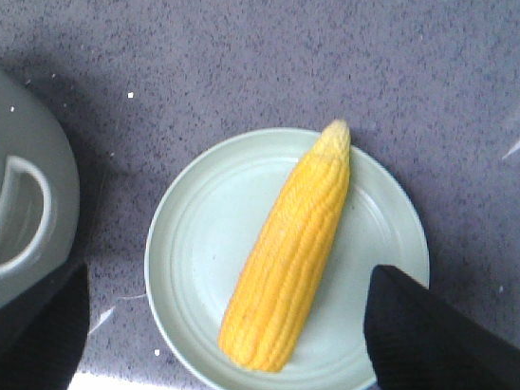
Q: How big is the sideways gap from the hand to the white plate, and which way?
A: Left by 1.4 cm.
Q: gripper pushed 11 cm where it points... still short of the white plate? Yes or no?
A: Yes.
